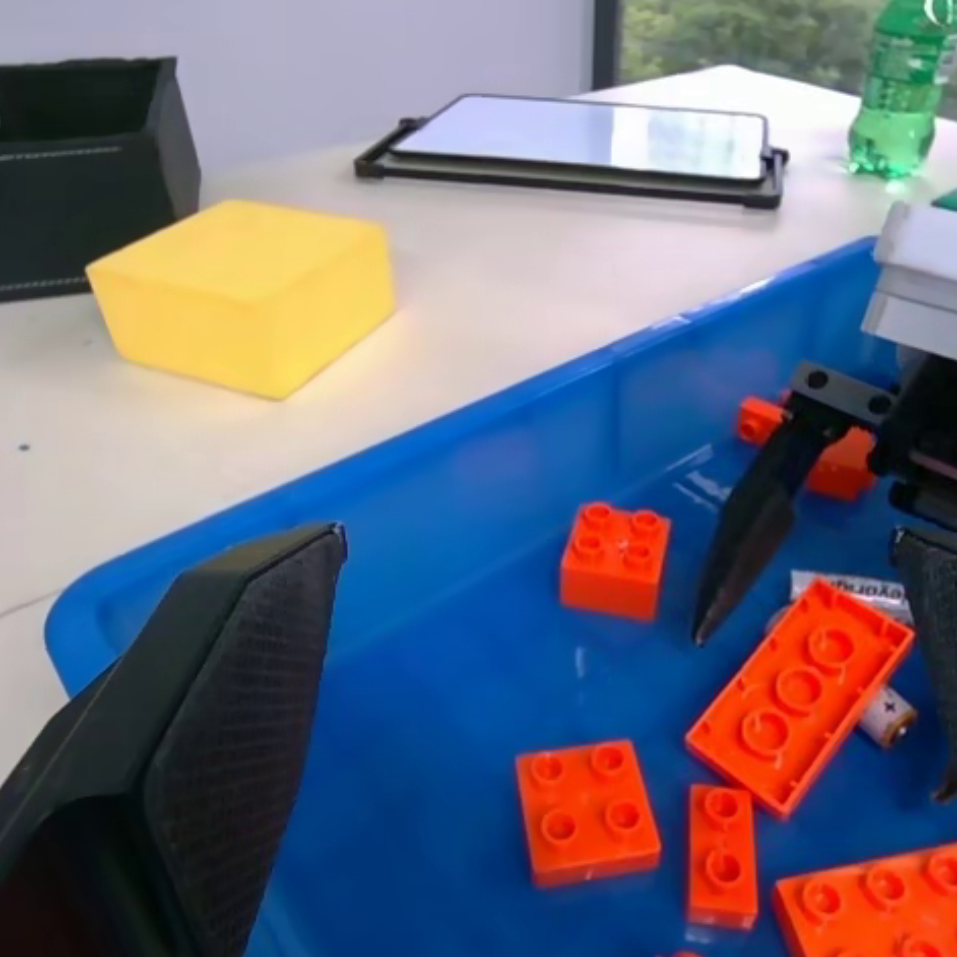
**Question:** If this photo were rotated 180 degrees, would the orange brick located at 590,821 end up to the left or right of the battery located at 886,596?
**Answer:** right

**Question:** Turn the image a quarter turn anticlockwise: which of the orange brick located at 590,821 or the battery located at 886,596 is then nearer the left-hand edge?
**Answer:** the battery

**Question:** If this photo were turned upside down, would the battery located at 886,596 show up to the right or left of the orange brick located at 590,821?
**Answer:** left

